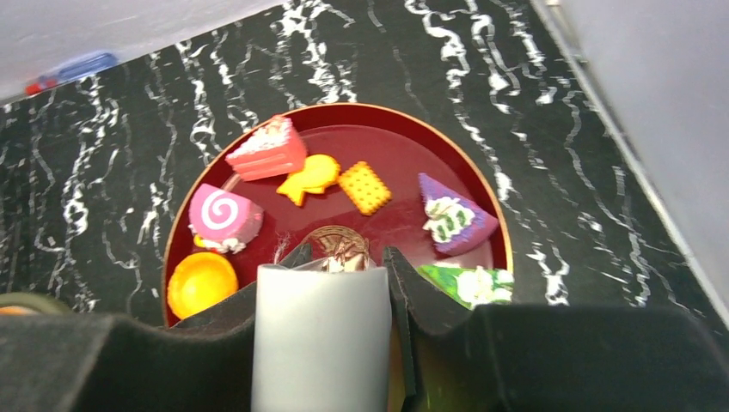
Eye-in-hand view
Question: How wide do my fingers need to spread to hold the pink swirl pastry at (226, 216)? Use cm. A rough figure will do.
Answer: Approximately 6 cm.

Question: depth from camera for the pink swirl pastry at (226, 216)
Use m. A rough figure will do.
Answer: 0.33 m or so.

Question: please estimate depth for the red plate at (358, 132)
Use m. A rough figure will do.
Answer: The red plate at (358, 132) sits about 0.37 m away.

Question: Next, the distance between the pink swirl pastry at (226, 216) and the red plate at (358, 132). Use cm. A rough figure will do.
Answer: They're about 15 cm apart.

